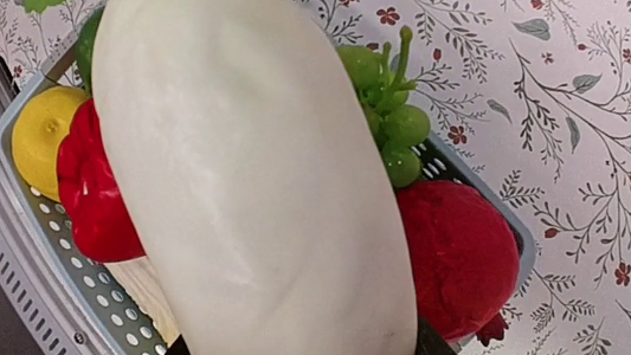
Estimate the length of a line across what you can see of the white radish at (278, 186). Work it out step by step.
Real span ≈ 4.6 cm
Edge pixels: (142, 239), (376, 148)
Apparent span = √((376 − 142)² + (239 − 148)²) = 251 px
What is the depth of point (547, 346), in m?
0.229
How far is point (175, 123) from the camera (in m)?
0.061
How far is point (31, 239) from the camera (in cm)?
29.7
